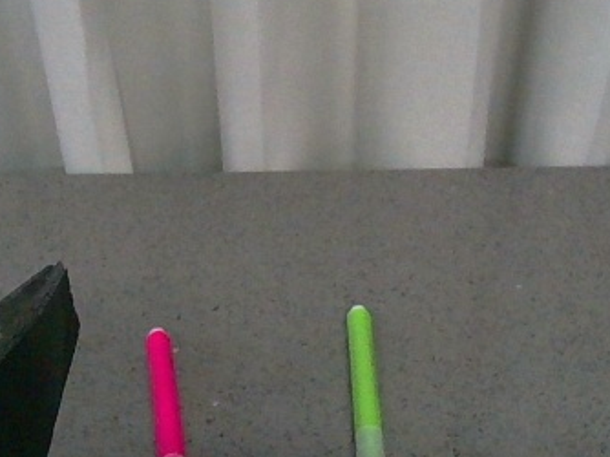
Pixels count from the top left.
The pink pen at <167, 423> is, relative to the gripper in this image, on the left.
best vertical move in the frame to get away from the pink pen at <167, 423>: up
